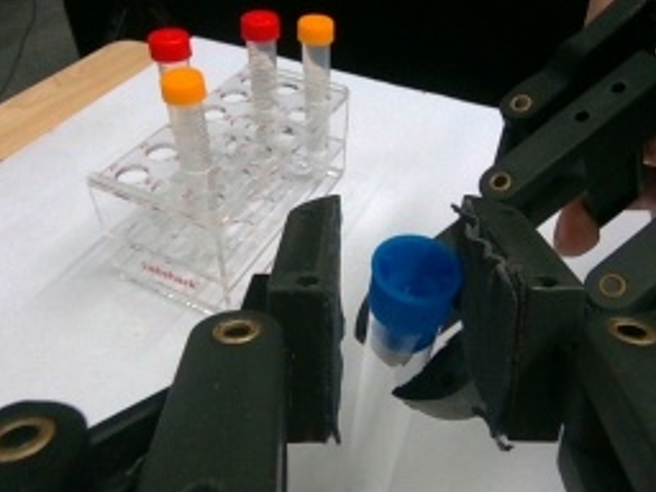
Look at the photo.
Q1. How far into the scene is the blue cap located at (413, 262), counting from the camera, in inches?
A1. About 4 inches.

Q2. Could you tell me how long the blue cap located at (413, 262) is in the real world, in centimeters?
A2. About 2 centimeters.

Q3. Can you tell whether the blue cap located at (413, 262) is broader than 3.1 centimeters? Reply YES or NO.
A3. NO.

